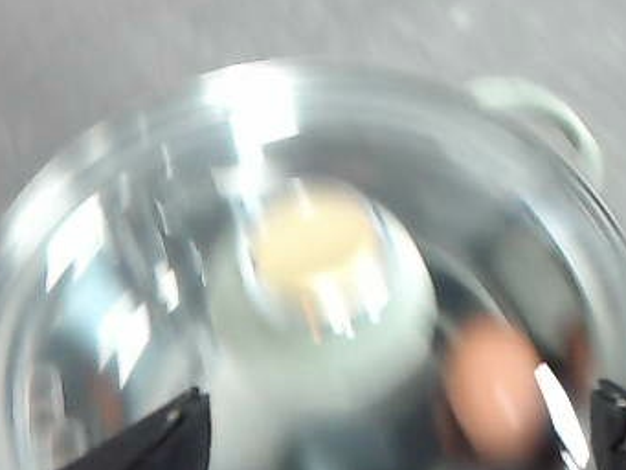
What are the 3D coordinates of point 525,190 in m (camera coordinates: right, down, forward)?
(0.087, -0.019, 0.336)

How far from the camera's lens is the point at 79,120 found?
520 millimetres

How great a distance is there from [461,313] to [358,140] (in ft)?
0.33

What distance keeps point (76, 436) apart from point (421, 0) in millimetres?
373

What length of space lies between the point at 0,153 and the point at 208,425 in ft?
1.39

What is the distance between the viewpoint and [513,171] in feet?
1.11

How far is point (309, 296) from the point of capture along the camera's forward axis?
0.784ft

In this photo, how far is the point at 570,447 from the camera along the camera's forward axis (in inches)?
11.47

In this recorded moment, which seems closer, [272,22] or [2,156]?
[2,156]

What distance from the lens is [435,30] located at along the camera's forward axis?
545 millimetres

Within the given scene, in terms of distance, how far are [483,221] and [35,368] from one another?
0.619ft

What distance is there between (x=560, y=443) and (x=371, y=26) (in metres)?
0.33

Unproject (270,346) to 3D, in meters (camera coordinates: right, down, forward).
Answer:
(-0.013, 0.034, 0.258)

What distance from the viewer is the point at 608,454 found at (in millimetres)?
118

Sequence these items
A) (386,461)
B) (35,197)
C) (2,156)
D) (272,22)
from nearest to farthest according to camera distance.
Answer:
(35,197) < (386,461) < (2,156) < (272,22)

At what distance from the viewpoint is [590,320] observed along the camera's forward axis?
310 millimetres

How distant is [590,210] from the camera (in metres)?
0.32

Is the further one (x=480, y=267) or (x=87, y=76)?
(x=87, y=76)

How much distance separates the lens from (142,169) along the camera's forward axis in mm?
342

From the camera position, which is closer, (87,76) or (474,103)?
(474,103)

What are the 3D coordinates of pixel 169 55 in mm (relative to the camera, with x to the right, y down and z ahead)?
(-90, -113, 543)

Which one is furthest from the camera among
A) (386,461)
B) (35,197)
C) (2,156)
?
(2,156)

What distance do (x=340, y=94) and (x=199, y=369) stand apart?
0.468ft
